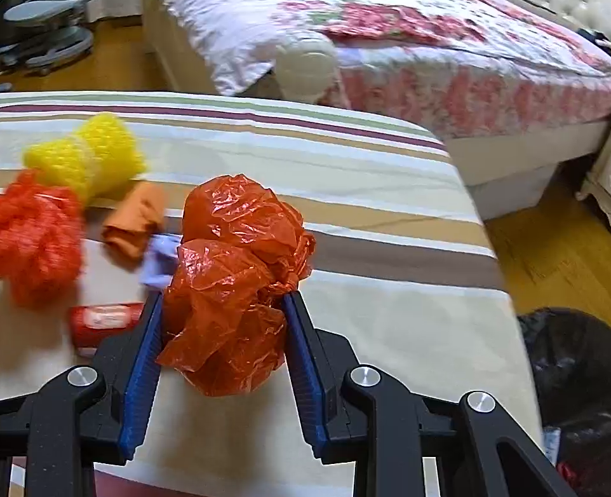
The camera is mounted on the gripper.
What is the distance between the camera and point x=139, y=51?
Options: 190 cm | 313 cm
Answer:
190 cm
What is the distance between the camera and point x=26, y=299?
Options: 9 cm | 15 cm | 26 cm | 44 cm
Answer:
15 cm
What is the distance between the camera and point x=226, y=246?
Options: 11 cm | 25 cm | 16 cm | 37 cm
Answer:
11 cm
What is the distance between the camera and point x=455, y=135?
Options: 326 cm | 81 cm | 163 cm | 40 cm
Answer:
81 cm
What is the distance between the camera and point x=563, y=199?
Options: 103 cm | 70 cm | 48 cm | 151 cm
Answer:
151 cm
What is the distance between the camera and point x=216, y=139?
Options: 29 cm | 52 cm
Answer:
29 cm
